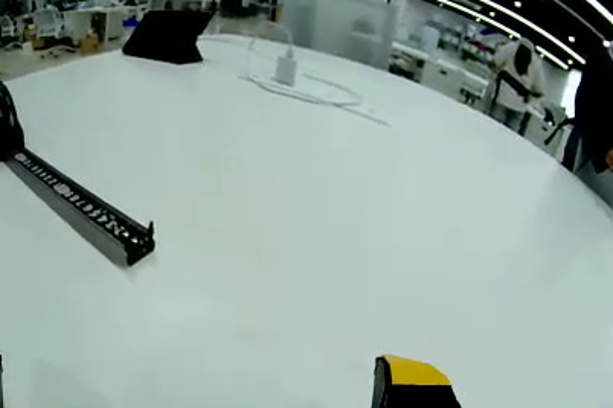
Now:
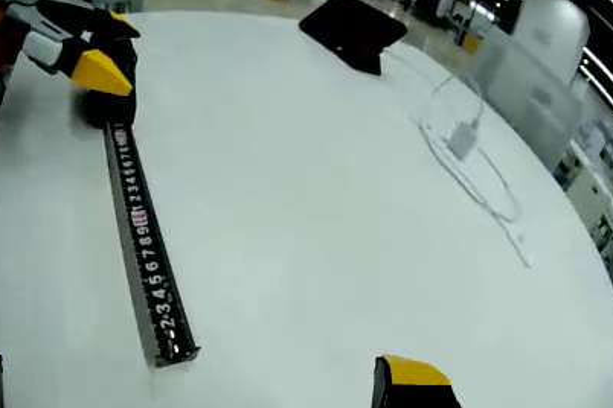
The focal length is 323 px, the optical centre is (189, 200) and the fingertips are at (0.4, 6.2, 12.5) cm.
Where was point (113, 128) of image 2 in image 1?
[12, 155]
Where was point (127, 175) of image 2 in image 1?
[43, 176]
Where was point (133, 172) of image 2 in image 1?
[43, 170]
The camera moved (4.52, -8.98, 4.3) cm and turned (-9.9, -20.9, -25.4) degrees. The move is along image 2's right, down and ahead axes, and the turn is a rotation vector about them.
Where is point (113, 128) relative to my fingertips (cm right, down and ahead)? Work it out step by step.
Match in image 1: (12, 155)
Lens distortion: too large to triangulate
Depth by eye ≈ 29.0 cm
Right of the camera ≈ -7.0 cm
Down from the camera ≈ -6.7 cm
From the fingertips = (right, down, depth) - fingertips = (-7.0, -6.7, 29.0) - (0.4, 6.2, 12.5) = (-7.4, -12.9, 16.5) cm
Is that point where the fingertips would close? no
